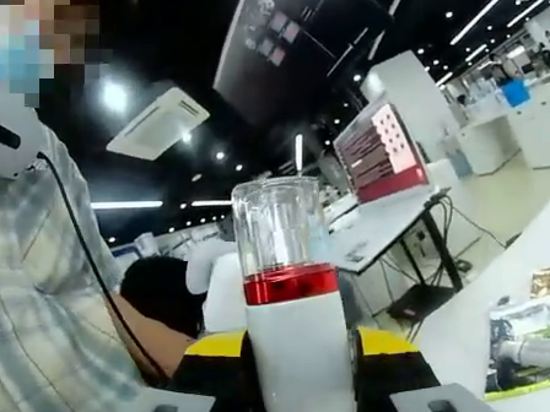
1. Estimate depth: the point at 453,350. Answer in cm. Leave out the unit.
27.4
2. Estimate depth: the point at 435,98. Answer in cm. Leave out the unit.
376.3
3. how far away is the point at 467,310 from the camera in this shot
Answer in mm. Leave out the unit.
328
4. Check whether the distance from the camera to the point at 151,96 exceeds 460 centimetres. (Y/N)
N
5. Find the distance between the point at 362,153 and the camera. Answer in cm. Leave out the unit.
67.3
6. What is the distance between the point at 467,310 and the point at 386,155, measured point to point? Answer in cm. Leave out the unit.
39.6
